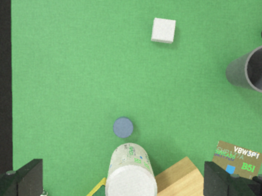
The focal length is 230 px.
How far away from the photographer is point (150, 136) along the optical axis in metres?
0.404

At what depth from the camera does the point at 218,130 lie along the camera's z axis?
0.406 metres

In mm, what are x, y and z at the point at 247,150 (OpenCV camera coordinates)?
(207, 94, 408)

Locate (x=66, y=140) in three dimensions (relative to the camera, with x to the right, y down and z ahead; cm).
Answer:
(-11.2, 7.5, 40.2)

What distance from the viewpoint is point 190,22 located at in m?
0.396

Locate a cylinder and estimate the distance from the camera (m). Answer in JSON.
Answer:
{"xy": [123, 127], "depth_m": 0.380}

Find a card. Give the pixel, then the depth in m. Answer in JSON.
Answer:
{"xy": [237, 159], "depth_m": 0.409}

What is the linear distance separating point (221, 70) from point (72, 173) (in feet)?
1.042

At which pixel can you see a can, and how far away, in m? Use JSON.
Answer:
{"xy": [131, 179], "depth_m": 0.283}

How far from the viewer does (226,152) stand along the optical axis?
40.7 centimetres

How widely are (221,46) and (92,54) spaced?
22.2 centimetres

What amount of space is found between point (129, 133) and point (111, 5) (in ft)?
0.717

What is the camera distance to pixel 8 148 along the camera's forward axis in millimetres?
845

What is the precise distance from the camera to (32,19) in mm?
390

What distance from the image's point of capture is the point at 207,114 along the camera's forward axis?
40.4cm

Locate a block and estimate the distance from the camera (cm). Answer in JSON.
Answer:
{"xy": [178, 187], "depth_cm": 34.7}

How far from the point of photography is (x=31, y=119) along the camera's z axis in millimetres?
398
